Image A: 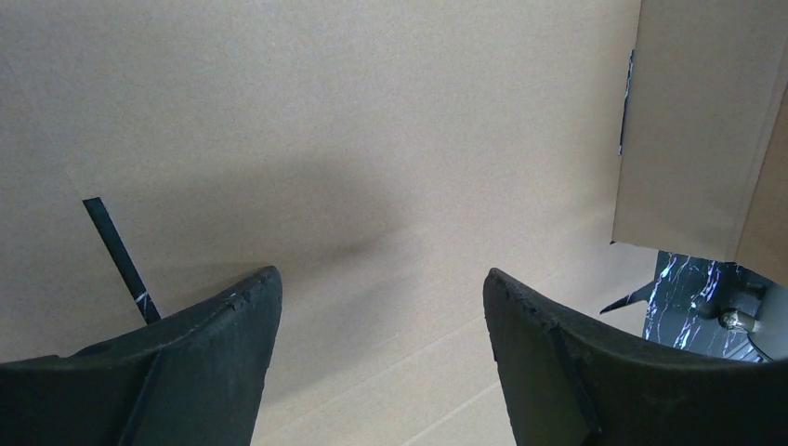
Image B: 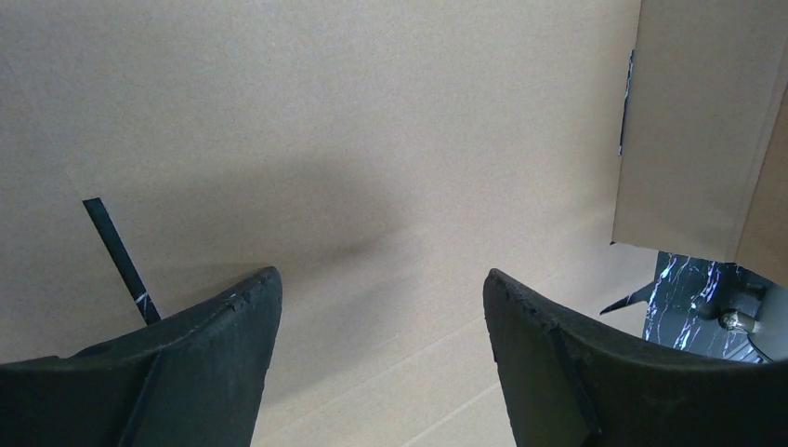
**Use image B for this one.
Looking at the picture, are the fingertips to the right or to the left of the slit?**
right

